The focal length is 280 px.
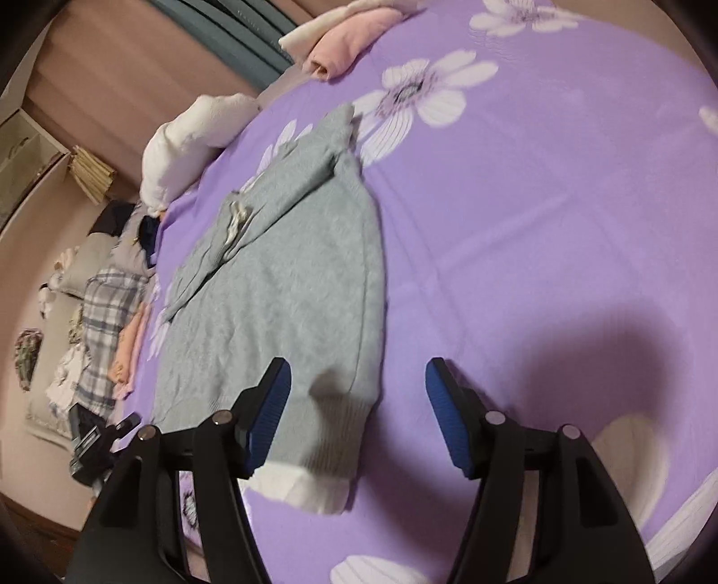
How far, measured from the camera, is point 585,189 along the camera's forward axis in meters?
0.101

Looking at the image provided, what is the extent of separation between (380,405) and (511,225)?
0.111m

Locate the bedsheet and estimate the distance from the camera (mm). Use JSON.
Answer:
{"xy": [539, 225], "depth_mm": 113}

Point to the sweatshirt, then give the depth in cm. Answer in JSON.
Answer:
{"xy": [296, 288], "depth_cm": 20.2}

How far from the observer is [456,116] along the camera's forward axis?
0.195 meters

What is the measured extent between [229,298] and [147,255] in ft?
2.736

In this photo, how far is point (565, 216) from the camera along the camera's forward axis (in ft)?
0.343

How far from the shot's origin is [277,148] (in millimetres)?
463

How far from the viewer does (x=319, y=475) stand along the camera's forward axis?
118mm

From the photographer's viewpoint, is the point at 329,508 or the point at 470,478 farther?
the point at 329,508

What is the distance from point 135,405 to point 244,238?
50.6 cm

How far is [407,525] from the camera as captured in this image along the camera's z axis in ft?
0.283

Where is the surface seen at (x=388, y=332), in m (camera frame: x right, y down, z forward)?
(0.015, 0.019, 0.141)

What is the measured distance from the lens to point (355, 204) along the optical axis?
0.645ft

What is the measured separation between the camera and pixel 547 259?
10.4 centimetres

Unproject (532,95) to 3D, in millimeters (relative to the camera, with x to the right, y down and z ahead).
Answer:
(146, -167, 151)

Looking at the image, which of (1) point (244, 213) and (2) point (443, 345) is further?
(1) point (244, 213)

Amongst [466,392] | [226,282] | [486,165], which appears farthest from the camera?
[226,282]

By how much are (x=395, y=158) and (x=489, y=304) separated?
0.160 m
